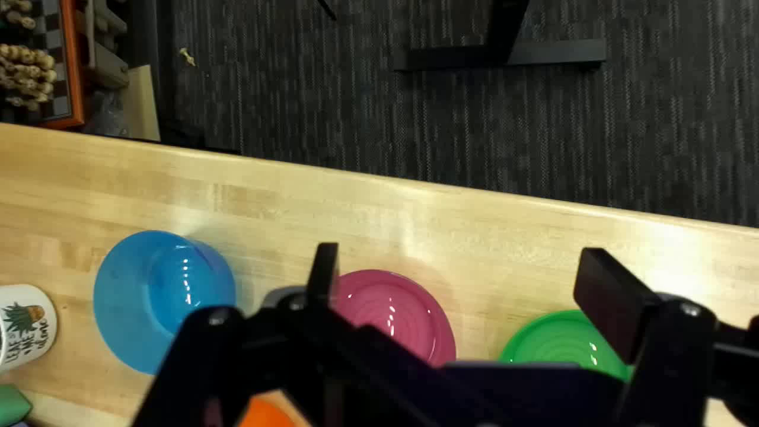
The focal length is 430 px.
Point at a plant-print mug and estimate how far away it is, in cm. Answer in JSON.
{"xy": [27, 313], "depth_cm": 40.2}
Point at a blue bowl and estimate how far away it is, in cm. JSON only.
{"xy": [164, 274], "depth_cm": 40.6}
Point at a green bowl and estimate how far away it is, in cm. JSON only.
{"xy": [560, 338], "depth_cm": 34.2}
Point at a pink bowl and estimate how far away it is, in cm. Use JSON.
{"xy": [380, 300], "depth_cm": 35.6}
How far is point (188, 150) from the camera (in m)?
0.401
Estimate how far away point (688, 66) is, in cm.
116.7
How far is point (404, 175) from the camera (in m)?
1.334
